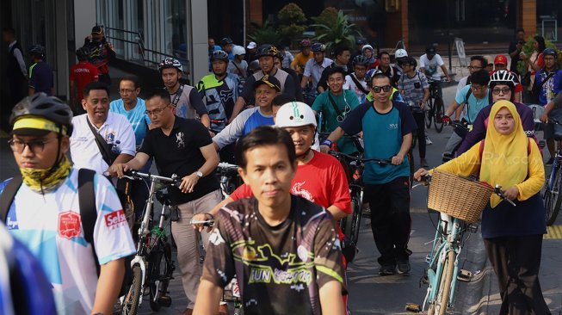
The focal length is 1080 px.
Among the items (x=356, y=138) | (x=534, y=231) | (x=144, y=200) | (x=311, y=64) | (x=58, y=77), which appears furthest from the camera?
(x=58, y=77)

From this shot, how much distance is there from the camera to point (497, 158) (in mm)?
7125

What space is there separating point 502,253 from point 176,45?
60.0ft

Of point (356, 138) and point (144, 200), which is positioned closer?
point (144, 200)

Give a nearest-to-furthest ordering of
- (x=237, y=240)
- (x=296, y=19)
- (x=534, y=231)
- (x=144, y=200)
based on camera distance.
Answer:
1. (x=237, y=240)
2. (x=534, y=231)
3. (x=144, y=200)
4. (x=296, y=19)

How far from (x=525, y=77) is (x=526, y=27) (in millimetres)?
20075

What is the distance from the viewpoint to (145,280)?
7781 mm

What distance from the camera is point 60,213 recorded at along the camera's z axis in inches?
164

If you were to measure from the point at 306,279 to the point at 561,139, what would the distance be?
28.9 feet

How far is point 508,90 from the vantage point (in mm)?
9234

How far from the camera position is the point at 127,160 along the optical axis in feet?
26.8

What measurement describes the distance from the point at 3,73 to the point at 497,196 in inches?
722

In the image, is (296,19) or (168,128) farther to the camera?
(296,19)

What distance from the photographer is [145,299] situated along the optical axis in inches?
350

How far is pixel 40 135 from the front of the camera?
412 cm

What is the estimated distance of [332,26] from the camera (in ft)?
111

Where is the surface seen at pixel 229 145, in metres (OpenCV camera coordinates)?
(-0.54, -0.12, 11.39)

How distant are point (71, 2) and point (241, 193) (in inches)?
752

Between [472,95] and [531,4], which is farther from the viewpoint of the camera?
[531,4]

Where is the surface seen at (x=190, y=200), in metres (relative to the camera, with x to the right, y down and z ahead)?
(-0.68, 0.32, 8.18)

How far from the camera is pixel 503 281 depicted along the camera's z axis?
23.5 ft

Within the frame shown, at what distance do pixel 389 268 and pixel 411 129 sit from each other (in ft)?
4.12

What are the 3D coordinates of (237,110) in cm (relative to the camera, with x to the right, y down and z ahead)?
(-48, -52, 1186)
